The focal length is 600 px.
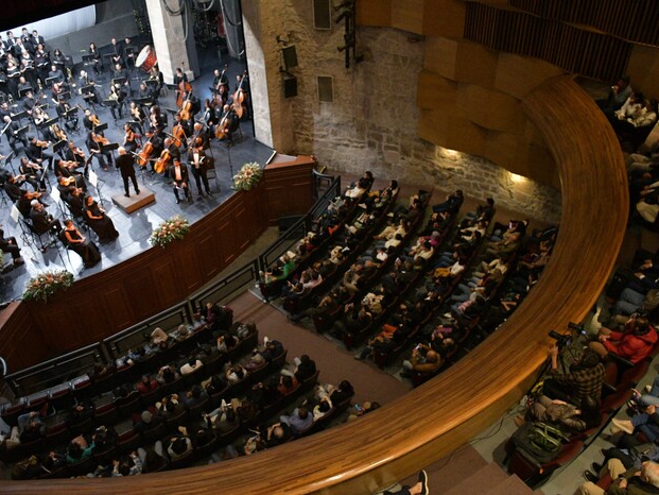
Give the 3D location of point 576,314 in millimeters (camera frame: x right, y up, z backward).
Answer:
(2586, -705, -6340)

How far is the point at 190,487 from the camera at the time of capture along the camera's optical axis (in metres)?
5.15

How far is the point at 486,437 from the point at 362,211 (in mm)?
7391

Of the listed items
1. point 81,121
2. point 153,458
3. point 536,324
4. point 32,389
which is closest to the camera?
point 536,324

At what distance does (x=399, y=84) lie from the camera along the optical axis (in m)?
14.2

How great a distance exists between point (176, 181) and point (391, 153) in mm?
5390

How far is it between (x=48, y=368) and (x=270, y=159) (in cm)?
723

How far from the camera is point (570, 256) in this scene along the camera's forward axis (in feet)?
23.6

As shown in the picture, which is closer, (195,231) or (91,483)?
(91,483)

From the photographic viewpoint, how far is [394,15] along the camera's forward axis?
43.0ft

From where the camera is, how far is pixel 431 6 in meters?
12.5

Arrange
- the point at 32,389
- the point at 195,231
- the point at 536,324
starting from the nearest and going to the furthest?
1. the point at 536,324
2. the point at 32,389
3. the point at 195,231

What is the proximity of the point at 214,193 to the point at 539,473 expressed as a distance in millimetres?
10323

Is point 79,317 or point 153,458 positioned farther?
point 79,317

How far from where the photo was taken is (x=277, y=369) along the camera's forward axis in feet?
34.1

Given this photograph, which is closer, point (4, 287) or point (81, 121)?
point (4, 287)

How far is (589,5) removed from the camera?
10.3 metres

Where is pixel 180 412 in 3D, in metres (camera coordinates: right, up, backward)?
(-2.36, -2.62, -9.48)

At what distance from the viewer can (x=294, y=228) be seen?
44.2 feet

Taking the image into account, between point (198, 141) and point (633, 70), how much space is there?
9182 millimetres

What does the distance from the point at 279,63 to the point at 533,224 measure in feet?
23.6

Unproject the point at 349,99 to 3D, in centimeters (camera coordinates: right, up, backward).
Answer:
(50, 369, -1497)

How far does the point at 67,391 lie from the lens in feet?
33.5
